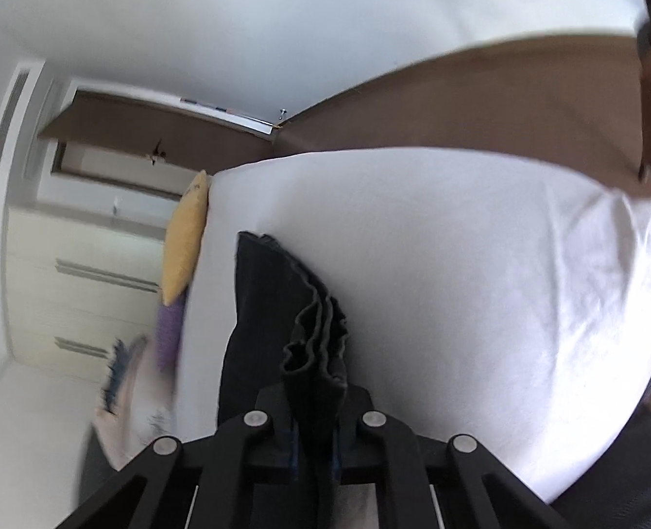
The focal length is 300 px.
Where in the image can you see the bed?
(481, 263)

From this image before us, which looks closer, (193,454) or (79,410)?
(193,454)

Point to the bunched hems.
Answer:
(316, 335)

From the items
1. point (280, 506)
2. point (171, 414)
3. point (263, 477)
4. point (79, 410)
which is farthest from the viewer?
point (79, 410)

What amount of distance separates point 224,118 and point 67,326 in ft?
7.781

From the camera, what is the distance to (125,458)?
3.142ft

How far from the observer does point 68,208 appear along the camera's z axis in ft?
6.687

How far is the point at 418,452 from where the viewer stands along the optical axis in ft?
0.212

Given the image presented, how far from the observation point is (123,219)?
2.308 m

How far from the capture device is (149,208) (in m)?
2.422

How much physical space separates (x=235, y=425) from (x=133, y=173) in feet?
10.108

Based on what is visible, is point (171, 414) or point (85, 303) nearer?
point (171, 414)

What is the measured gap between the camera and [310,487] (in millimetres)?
100

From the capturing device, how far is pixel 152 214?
2.442 m

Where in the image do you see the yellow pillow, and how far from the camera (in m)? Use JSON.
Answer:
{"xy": [185, 248], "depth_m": 0.971}

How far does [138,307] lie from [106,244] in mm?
614

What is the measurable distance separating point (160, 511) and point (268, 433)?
0.039m

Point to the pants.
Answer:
[262,297]

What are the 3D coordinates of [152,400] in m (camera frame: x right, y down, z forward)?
(-0.684, 0.530, 0.965)

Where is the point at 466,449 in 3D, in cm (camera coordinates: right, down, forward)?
(4.0, 5.0, 6.5)

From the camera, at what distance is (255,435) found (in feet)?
0.234
